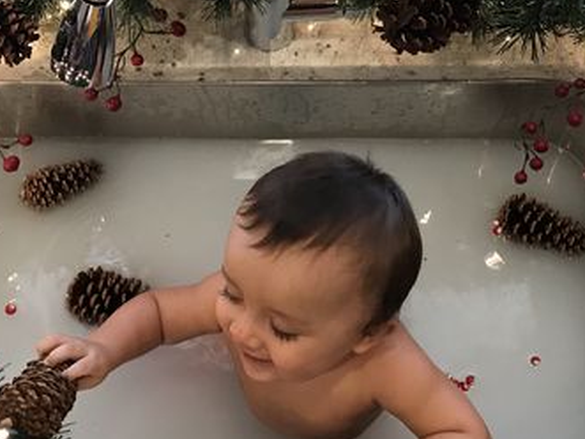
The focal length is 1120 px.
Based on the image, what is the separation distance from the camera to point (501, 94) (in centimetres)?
123

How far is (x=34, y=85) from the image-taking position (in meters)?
1.20

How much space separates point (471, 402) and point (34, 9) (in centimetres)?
58

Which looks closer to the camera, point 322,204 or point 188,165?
point 322,204

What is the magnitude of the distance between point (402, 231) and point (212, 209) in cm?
39

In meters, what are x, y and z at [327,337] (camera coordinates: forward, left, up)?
(0.97, -0.03, -0.10)

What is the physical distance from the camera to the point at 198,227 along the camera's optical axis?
127 cm

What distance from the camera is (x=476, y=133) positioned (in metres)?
1.29

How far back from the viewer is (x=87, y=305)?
1186 millimetres

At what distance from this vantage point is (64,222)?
126 centimetres

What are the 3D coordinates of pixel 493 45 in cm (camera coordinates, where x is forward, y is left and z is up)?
(118, -21, 18)

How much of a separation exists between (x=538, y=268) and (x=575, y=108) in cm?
18

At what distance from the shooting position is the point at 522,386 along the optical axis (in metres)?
1.20

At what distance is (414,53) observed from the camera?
1126 millimetres

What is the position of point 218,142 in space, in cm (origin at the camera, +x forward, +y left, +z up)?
(130, 9, 9)

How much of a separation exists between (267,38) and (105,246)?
302mm

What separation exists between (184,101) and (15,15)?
0.24 meters

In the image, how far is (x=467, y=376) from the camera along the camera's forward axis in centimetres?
120

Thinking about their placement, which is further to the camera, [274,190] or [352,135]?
[352,135]

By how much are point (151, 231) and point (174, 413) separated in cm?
21

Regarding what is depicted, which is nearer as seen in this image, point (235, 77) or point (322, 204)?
point (322, 204)
